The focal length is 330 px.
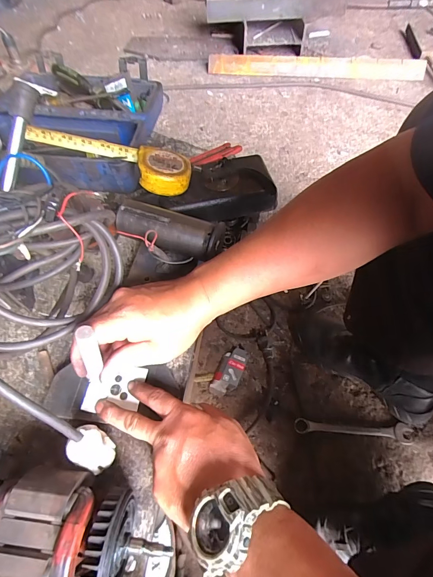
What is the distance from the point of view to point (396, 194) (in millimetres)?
286

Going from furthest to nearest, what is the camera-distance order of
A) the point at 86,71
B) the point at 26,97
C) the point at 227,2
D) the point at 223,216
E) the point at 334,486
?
the point at 86,71
the point at 227,2
the point at 334,486
the point at 223,216
the point at 26,97

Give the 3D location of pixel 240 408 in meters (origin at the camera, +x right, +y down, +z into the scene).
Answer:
(0.047, 0.243, 0.656)

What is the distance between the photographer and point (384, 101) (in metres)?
1.16

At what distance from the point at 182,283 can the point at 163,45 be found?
1457mm

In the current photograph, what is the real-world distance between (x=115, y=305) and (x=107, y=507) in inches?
6.43

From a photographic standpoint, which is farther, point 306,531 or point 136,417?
point 136,417

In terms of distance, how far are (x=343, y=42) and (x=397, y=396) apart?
149.6 centimetres

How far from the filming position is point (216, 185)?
48.7 centimetres

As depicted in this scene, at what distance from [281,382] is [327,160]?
2.335 ft

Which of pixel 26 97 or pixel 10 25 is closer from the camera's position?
pixel 26 97

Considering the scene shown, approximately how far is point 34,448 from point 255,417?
1.341ft

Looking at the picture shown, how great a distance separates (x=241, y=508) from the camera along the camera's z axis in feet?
0.75

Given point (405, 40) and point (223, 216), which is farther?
point (405, 40)

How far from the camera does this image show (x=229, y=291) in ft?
1.04

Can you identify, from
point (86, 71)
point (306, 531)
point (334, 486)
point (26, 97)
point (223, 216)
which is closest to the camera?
point (306, 531)

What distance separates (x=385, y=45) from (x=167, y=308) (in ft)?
5.35

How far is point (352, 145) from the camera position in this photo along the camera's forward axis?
3.399 ft

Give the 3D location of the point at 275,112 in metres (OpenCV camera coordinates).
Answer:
(0.207, -0.625, 1.153)

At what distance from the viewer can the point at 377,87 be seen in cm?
118.4

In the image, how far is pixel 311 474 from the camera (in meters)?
0.59

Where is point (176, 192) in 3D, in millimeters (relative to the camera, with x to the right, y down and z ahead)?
(-57, -135, 460)

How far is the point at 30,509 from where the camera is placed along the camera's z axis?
0.831 feet
